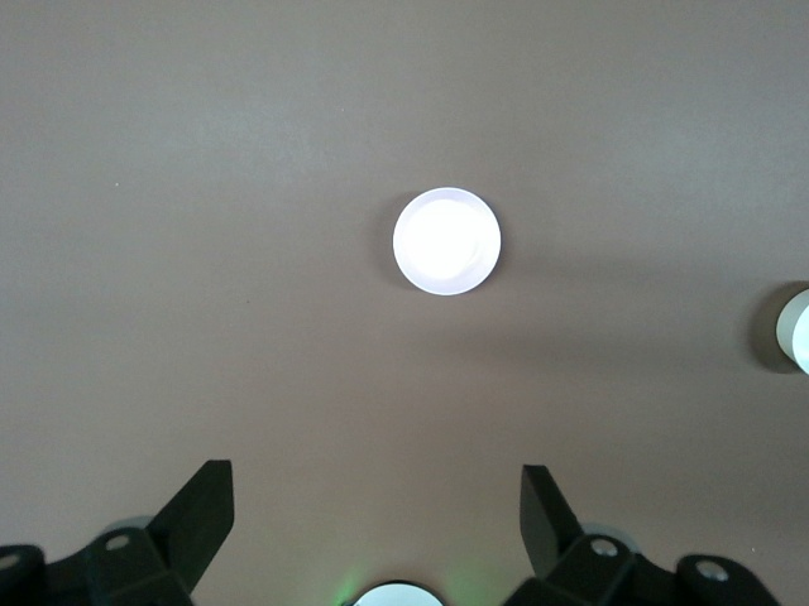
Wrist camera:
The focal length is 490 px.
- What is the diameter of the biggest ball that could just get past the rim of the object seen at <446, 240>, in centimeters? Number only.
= 11.3
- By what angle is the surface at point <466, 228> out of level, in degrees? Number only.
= 16
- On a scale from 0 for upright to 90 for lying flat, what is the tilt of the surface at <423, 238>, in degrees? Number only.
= 85
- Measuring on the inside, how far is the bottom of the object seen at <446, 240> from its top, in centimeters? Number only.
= 2.1
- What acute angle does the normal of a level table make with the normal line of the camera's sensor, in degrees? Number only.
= 12
